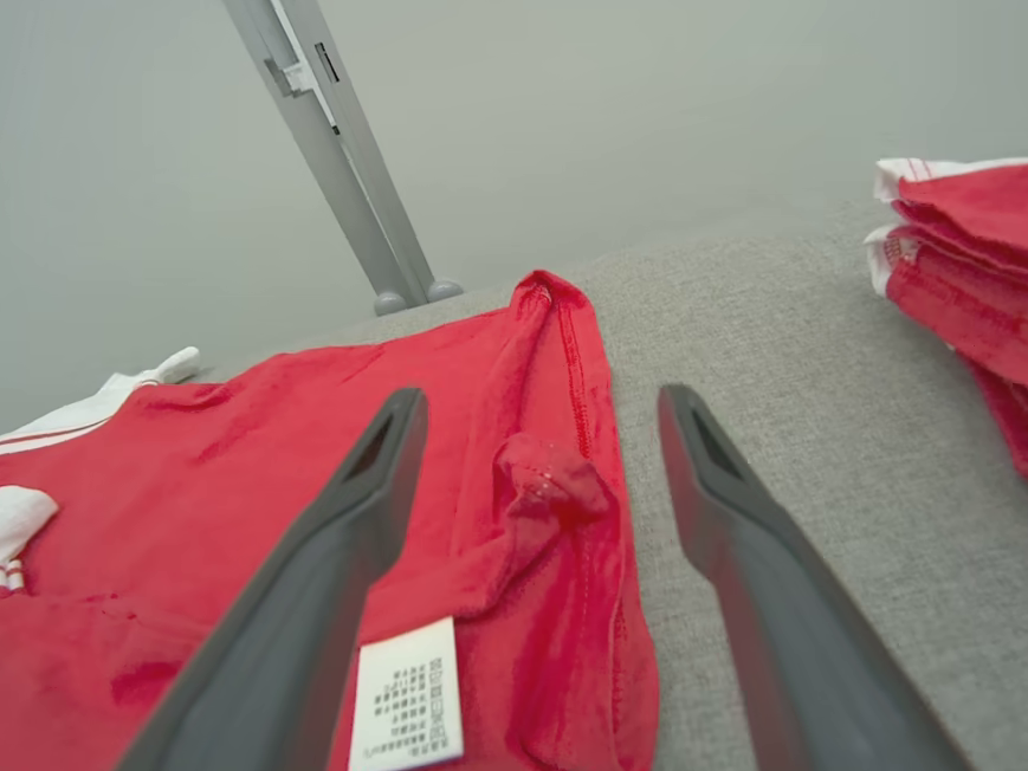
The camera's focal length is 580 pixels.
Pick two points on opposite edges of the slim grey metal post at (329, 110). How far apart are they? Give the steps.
Physical size: about 7.6 cm
Opposite edges: (291, 130), (357, 97)
Size in pixels = sqrt((357 - 291)^2 + (130 - 97)^2) = 74 px
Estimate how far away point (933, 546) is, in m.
0.158
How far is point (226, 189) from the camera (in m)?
0.615
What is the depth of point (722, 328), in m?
0.259
